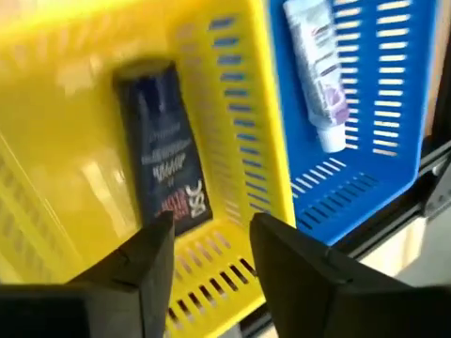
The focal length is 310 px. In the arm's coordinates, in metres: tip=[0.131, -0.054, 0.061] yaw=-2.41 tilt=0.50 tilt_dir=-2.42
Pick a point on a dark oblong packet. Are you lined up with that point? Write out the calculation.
Dark oblong packet: at (161, 154)
Where the gripper would land: (154, 176)
Error right in the image ≈ 0.004 m
Error up in the image ≈ 0.012 m
Image right, in the arm's axes = (cos(yaw), sin(yaw)) = (cos(-2.41), sin(-2.41)) = (-0.744, -0.668)
Image up, in the arm's axes = (-sin(yaw), cos(yaw)) = (0.668, -0.744)
Move = error right × image right + error up × image up = 0.004 × (-0.744, -0.668) + 0.012 × (0.668, -0.744) = (0.005, -0.012) m
New position = tip + move = (0.131, -0.054) + (0.005, -0.012) = (0.136, -0.066) m
Length of the move = √(0.005² + (-0.012)²) = 0.013 m
Lined up (within 0.02 m)? 0.013 < 0.02, so yes
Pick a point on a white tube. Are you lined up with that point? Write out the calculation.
White tube: at (319, 65)
Where the gripper would land: (154, 176)
Error right in the image ≈ 0.103 m
Error up in the image ≈ 0.051 m
Image right, in the arm's axes = (cos(yaw), sin(yaw)) = (cos(-2.41), sin(-2.41)) = (-0.744, -0.668)
Image up, in the arm's axes = (-sin(yaw), cos(yaw)) = (0.668, -0.744)
Move = error right × image right + error up × image up = 0.103 × (-0.744, -0.668) + 0.051 × (0.668, -0.744) = (-0.043, -0.107) m
New position = tip + move = (0.131, -0.054) + (-0.043, -0.107) = (0.088, -0.161) m
Length of the move = √((-0.043)² + (-0.107)²) = 0.115 m
Lined up (within 0.02 m)? 0.115 ≥ 0.02, so no
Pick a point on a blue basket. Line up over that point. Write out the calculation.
Blue basket: at (406, 112)
Where the gripper would land: (154, 176)
Error right in the image ≈ 0.140 m
Error up in the image ≈ 0.026 m
Image right, in the arm's axes = (cos(yaw), sin(yaw)) = (cos(-2.41), sin(-2.41)) = (-0.744, -0.668)
Image up, in the arm's axes = (-sin(yaw), cos(yaw)) = (0.668, -0.744)
Move = error right × image right + error up × image up = 0.140 × (-0.744, -0.668) + 0.026 × (0.668, -0.744) = (-0.087, -0.113) m
New position = tip + move = (0.131, -0.054) + (-0.087, -0.113) = (0.044, -0.167) m
Length of the move = √((-0.087)² + (-0.113)²) = 0.143 m
Lined up before the move (within 0.02 m)? 0.143 ≥ 0.02, so no
